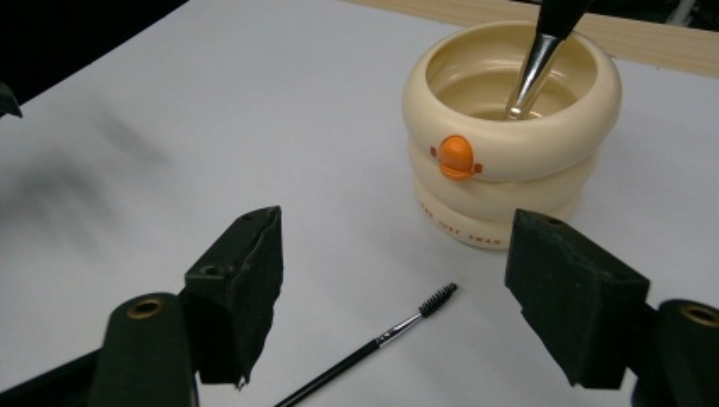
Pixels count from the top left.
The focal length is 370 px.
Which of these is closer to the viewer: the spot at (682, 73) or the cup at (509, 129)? The cup at (509, 129)
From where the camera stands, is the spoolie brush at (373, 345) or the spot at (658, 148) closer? The spoolie brush at (373, 345)
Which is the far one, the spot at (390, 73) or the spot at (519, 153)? The spot at (390, 73)
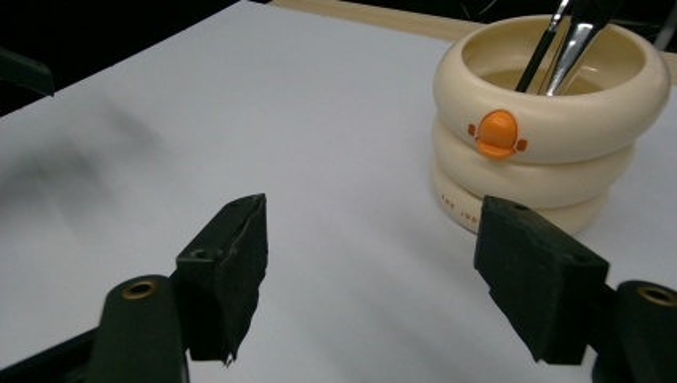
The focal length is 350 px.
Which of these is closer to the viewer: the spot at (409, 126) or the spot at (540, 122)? The spot at (540, 122)
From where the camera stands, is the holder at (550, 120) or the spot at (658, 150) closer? The holder at (550, 120)
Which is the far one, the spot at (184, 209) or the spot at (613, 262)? The spot at (184, 209)
